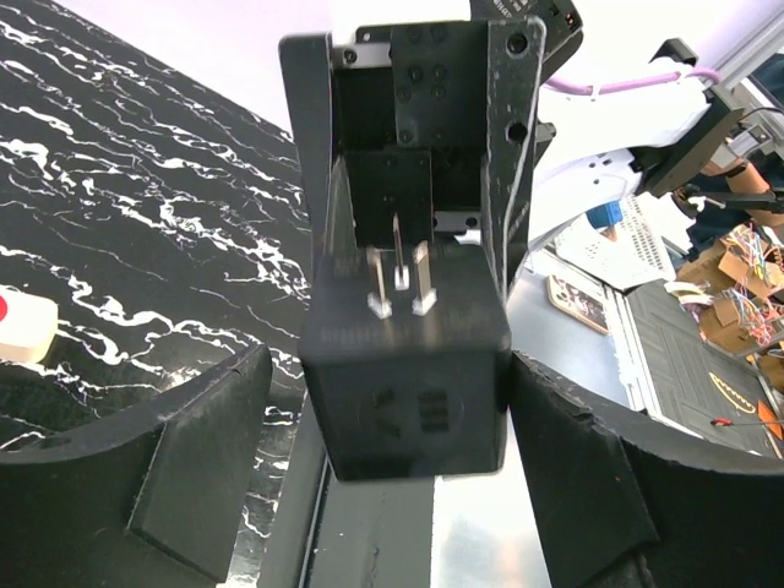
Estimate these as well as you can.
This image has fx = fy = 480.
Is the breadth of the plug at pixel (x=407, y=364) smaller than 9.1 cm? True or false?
true

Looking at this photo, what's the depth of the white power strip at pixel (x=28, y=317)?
approx. 37.0 cm

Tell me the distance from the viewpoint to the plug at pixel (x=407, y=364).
approx. 13.1 cm

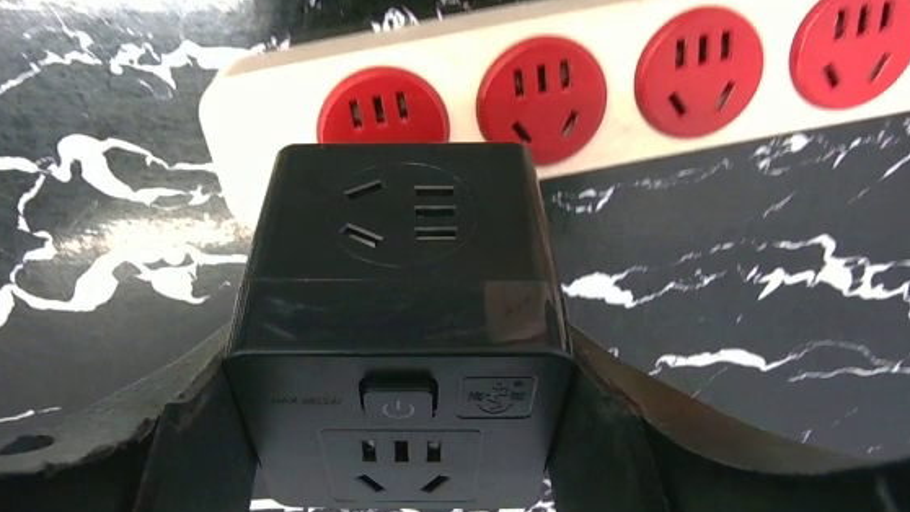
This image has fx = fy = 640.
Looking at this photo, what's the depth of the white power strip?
approx. 17.2 cm

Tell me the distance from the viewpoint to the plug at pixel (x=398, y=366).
approx. 10.6 cm

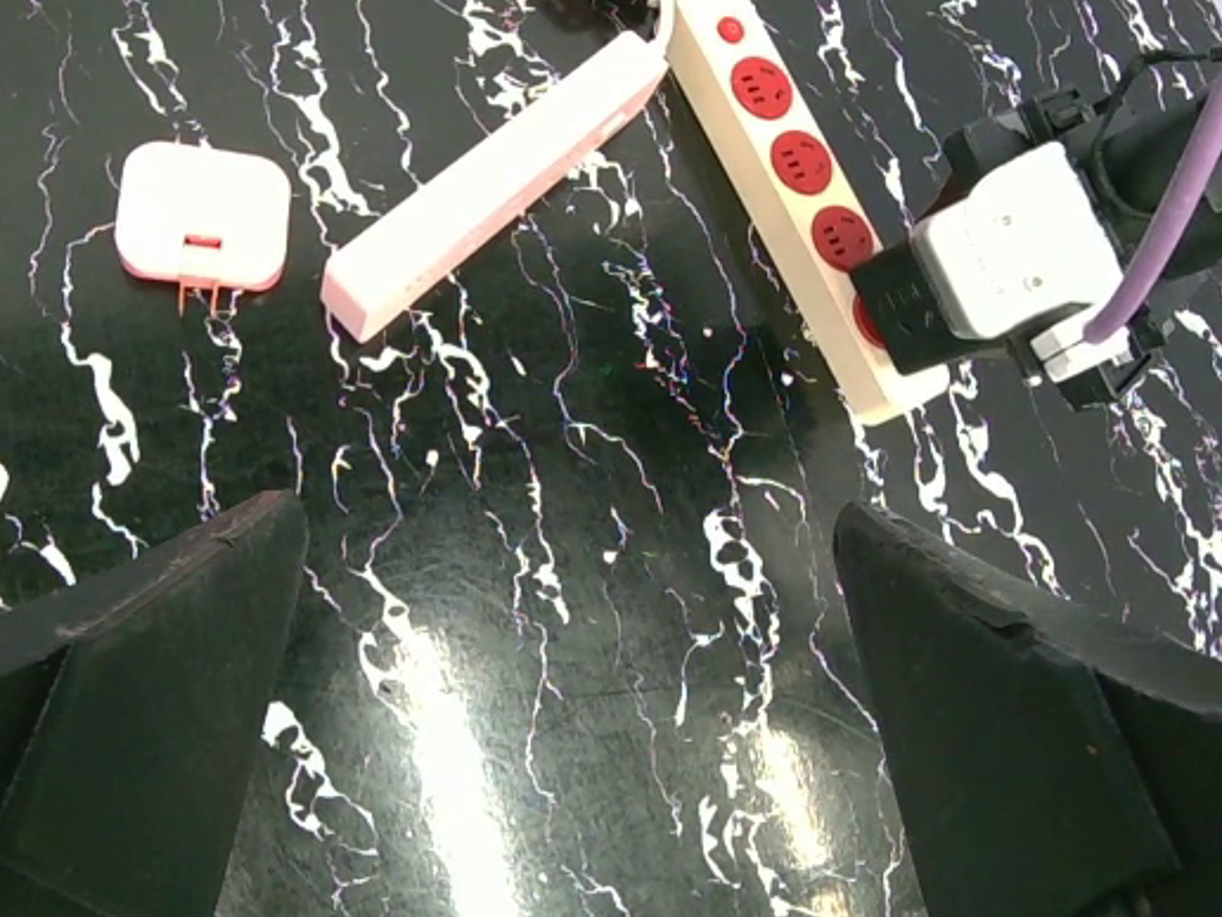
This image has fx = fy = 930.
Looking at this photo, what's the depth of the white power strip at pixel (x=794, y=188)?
approx. 47.2 cm

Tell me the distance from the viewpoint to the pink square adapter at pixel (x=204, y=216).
approx. 37.3 cm

